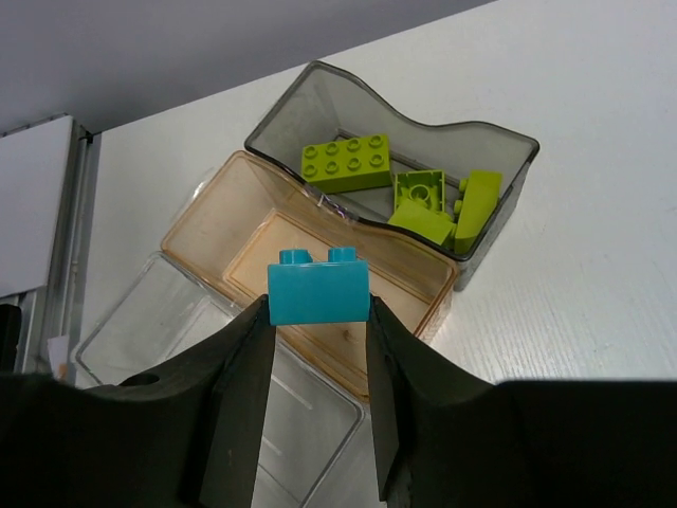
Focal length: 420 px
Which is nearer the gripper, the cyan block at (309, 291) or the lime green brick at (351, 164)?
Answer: cyan block
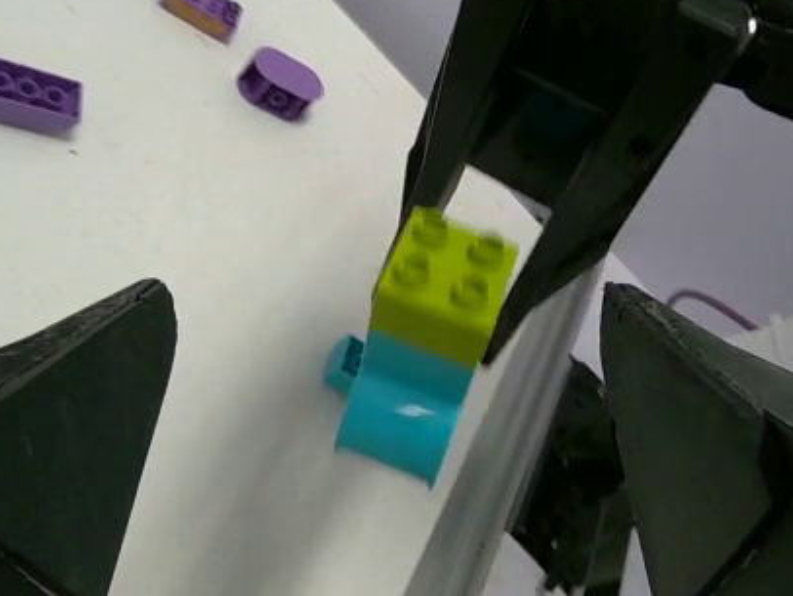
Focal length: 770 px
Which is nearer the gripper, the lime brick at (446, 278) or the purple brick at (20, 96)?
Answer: lime brick
